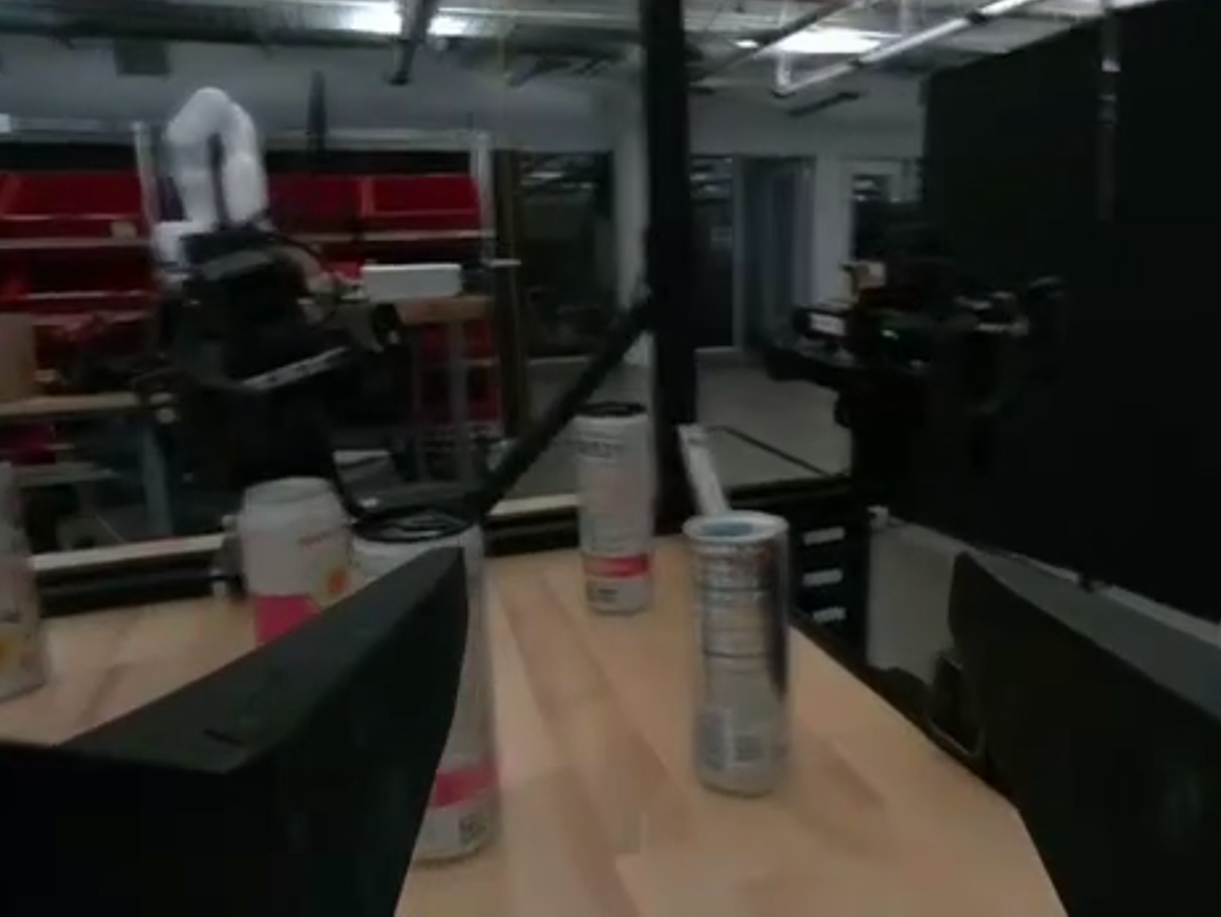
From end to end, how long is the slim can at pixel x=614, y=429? The true length of the slim can at pixel x=614, y=429, not its pixel size, is 16.2cm.
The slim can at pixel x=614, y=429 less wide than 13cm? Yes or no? Yes.
